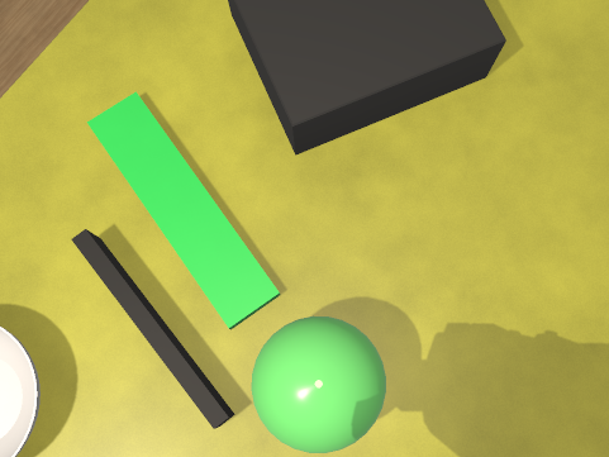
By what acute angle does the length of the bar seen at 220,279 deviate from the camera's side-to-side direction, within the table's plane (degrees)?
About 55 degrees.
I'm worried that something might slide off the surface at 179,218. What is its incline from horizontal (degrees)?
About 0 degrees.
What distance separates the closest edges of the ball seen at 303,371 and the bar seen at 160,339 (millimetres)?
About 17 mm.
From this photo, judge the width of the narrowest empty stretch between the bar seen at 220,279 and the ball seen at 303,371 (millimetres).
About 24 mm.
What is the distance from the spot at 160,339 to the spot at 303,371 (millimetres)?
About 83 mm.
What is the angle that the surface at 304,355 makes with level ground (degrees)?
About 25 degrees.
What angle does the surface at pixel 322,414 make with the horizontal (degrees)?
About 23 degrees.
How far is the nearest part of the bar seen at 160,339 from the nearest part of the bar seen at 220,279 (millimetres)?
About 24 mm.
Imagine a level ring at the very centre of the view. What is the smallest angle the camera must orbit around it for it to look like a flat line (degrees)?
About 74 degrees.
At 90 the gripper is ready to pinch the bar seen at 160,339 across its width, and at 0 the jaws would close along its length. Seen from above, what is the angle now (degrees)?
About 50 degrees.
